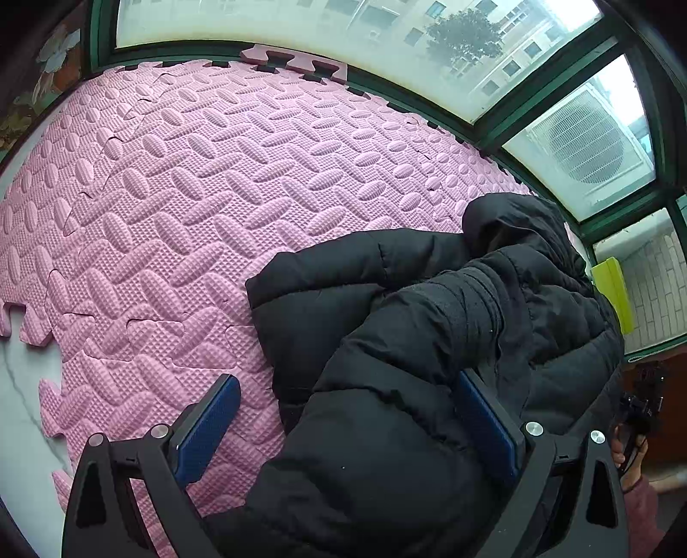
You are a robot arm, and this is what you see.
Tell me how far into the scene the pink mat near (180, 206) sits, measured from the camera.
0.147 metres
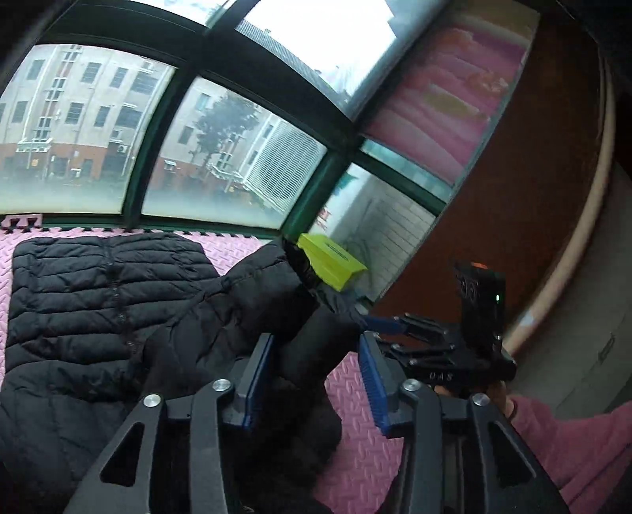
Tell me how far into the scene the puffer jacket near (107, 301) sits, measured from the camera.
0.294 metres
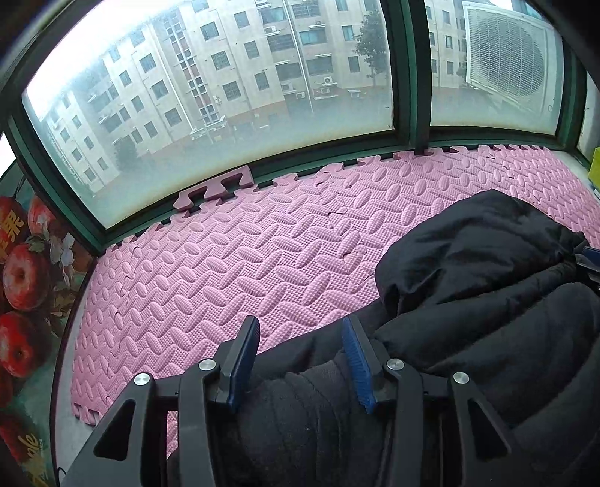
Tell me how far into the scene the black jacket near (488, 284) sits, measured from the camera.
0.095 metres
